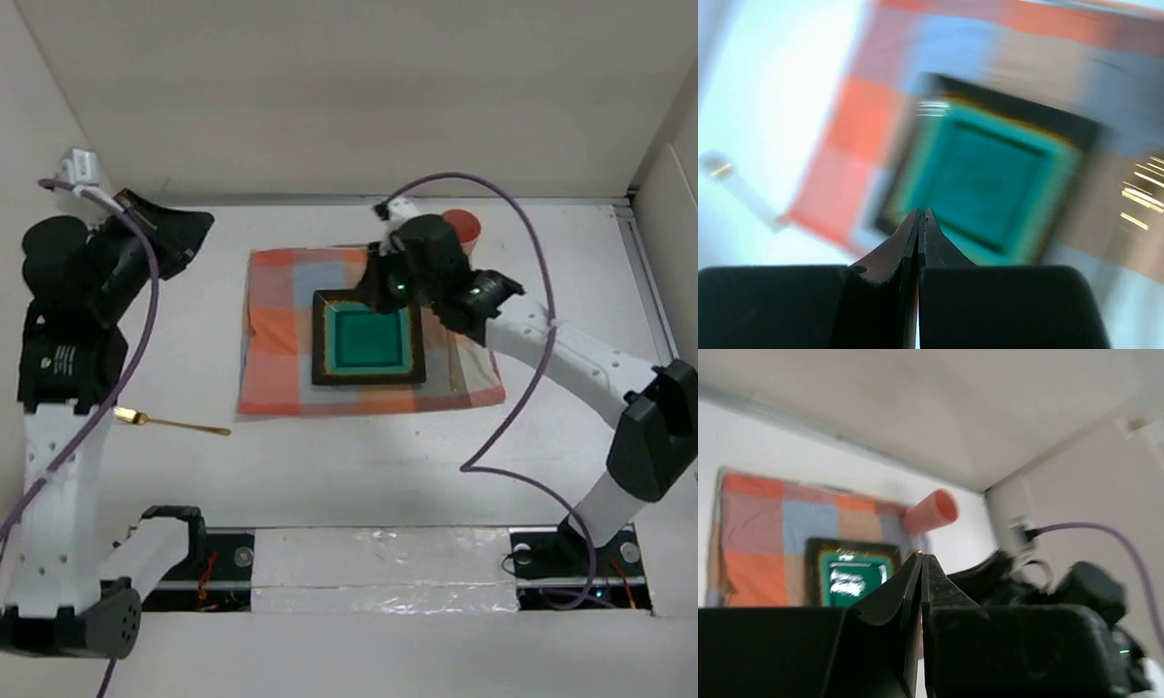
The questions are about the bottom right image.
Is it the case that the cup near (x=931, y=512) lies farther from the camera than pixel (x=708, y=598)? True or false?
true
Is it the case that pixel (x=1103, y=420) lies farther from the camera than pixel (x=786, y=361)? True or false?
true
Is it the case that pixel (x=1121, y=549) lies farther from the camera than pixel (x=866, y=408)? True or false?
true
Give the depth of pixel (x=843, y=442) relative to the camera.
69.0cm
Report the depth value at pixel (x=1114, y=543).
78.7cm
